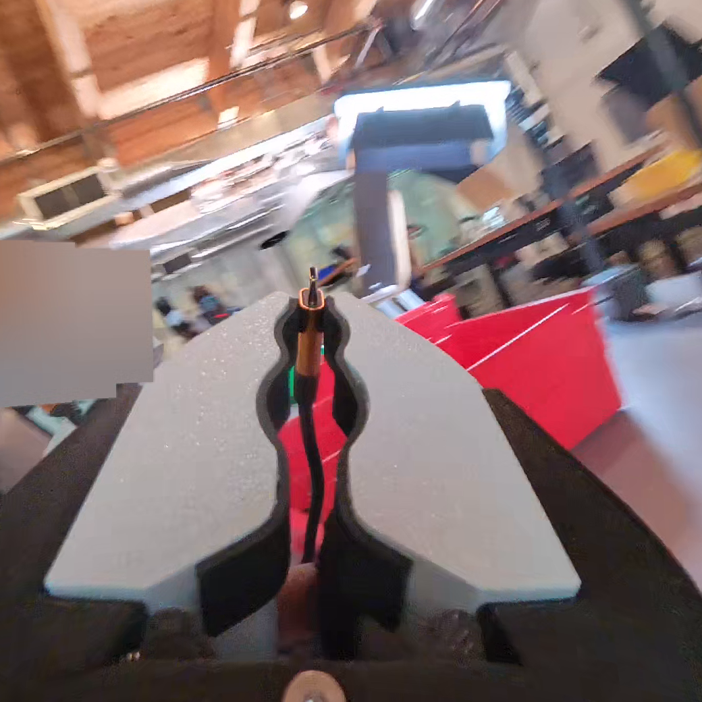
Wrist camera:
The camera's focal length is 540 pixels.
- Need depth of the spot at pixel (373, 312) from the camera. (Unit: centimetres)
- 11.7 centimetres or so.
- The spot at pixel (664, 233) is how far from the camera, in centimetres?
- 210.9 centimetres from the camera.
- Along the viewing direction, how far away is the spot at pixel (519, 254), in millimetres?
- 4041 millimetres from the camera.
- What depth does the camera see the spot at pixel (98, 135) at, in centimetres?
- 450.0 centimetres or so.
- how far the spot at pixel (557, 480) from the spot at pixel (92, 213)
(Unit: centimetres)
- The distance is about 519.0 centimetres.
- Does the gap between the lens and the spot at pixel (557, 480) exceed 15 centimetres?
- no
